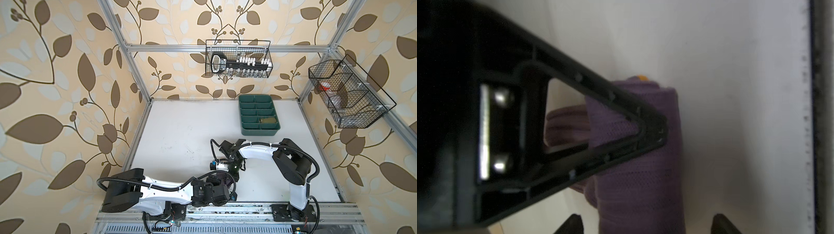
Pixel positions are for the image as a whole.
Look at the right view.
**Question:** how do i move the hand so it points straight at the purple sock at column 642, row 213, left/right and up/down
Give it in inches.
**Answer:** left: 0.1; up: 0.5

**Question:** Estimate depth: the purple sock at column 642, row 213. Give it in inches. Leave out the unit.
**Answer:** 3.4

